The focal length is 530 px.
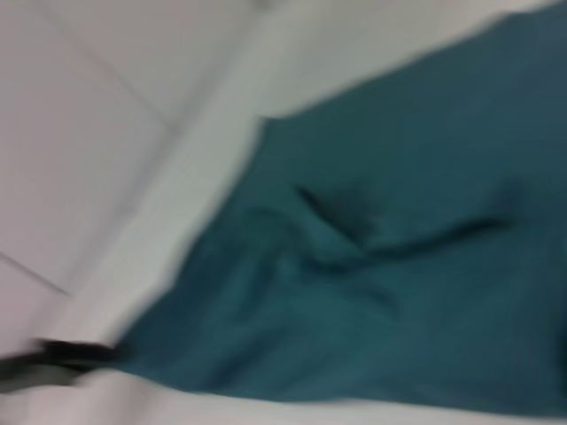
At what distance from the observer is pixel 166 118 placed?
3.626 ft

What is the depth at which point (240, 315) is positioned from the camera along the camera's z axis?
0.528m

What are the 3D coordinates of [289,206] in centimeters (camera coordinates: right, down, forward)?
(0.0, -0.9, 59.2)

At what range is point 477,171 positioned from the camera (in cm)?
43.8

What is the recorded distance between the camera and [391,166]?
523mm

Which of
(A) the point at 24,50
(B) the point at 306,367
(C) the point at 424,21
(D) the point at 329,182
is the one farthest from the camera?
(A) the point at 24,50

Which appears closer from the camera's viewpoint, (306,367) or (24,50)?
(306,367)

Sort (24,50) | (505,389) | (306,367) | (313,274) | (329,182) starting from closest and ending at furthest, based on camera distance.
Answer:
(505,389)
(306,367)
(313,274)
(329,182)
(24,50)

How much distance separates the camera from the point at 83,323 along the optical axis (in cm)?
81.5

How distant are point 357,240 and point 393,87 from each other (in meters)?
0.229

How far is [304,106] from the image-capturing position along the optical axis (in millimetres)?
775

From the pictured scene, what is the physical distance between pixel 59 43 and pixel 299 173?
1.996 ft

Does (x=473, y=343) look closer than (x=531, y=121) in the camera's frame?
Yes

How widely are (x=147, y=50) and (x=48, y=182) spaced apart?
1.120 feet

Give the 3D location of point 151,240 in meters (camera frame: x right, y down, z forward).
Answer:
(-0.216, 0.040, 0.851)

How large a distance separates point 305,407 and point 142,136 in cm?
79.3

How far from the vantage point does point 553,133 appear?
1.342ft

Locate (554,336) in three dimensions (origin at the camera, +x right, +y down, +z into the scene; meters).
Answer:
(0.149, 0.068, 0.304)

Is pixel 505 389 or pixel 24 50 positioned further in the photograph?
pixel 24 50

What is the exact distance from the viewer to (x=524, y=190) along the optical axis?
39.0 centimetres

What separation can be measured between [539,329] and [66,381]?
416 mm

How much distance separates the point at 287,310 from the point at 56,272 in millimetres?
603

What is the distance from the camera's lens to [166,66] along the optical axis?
1117 millimetres
